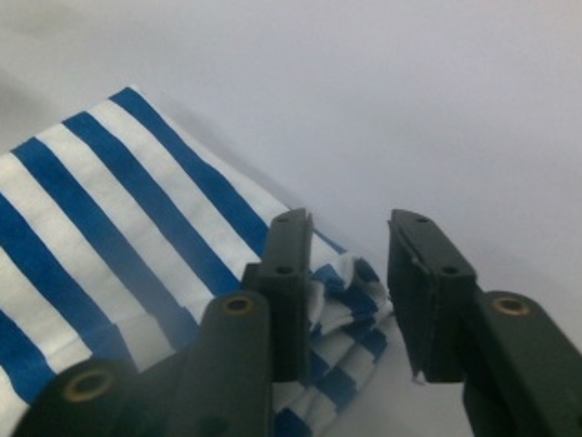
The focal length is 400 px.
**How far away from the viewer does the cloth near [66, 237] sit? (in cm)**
About 11.0 centimeters from the camera.

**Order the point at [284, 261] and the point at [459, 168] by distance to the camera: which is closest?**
The point at [284, 261], I think.

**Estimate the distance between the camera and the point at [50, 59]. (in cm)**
Its depth is about 21.2 centimeters.

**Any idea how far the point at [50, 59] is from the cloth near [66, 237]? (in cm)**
Roughly 15.0 centimeters in a straight line.

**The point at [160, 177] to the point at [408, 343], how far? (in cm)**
They're about 8.9 centimeters apart.

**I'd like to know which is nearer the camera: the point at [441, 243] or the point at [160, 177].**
I'd say the point at [441, 243].

